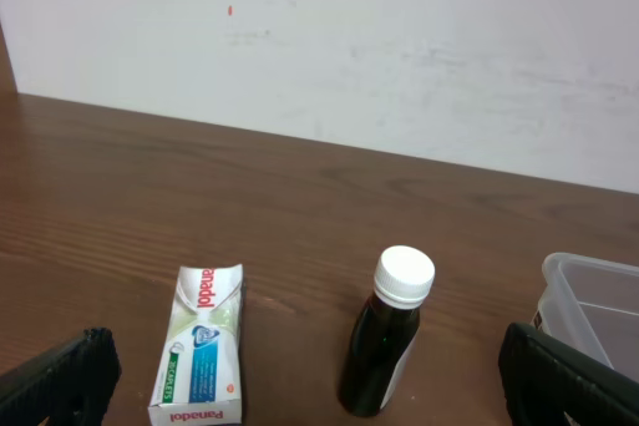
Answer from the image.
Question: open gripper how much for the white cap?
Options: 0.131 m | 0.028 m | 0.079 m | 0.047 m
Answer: 0.028 m

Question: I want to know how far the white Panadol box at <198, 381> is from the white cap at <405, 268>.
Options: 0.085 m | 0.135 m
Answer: 0.135 m

